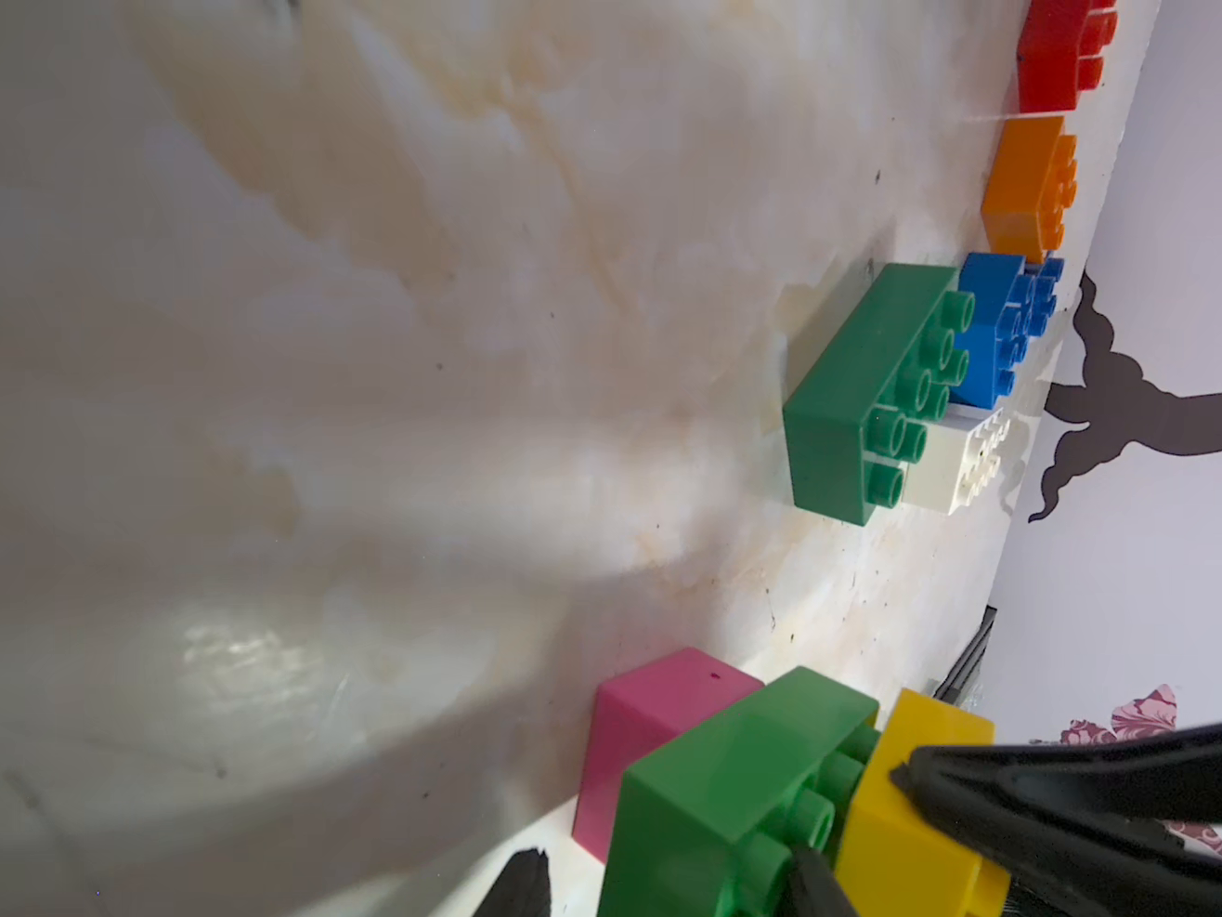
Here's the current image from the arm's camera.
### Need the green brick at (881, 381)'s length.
6.8 centimeters

